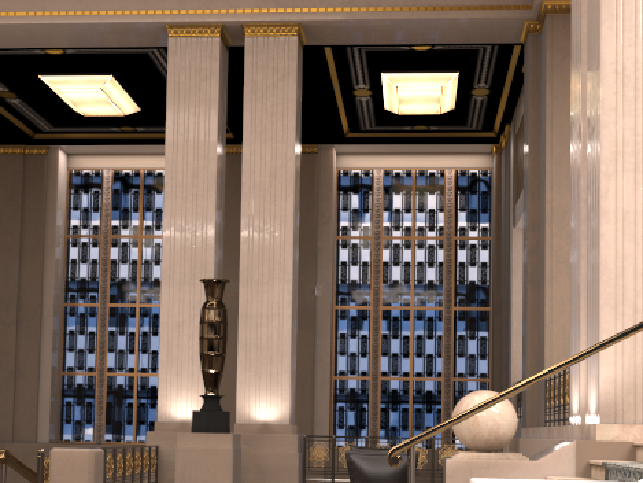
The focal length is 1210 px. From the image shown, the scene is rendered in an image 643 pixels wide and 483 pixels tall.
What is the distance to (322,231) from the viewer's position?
2266 centimetres

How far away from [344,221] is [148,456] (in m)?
9.48

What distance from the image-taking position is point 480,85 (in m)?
19.4

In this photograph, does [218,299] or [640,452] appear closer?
[640,452]

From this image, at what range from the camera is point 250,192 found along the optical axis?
1592 cm

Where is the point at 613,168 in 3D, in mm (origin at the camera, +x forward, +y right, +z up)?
(9104, 2172, 538)

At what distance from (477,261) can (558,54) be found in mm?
8215

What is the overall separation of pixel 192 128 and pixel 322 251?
692 centimetres

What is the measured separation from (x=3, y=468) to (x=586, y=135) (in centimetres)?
571

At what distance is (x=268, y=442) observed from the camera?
49.5ft

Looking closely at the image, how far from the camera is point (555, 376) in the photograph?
1332cm

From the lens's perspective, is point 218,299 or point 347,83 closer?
point 218,299

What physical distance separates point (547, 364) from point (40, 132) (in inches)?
475

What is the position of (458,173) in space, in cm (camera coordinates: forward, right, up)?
(2321, 260, 127)

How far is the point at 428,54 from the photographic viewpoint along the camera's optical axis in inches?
704

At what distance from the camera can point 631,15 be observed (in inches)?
365

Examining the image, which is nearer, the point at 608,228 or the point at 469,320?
the point at 608,228

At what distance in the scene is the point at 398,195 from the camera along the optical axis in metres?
23.2

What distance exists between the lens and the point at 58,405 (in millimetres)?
23048

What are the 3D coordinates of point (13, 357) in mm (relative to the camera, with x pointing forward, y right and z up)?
(22658, -5837, -2191)

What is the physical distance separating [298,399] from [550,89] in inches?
357

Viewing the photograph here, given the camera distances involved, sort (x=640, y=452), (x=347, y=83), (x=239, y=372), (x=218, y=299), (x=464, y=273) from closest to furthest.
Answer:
(x=640, y=452), (x=218, y=299), (x=239, y=372), (x=347, y=83), (x=464, y=273)

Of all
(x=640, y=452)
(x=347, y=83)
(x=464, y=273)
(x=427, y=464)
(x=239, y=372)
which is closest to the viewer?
(x=640, y=452)
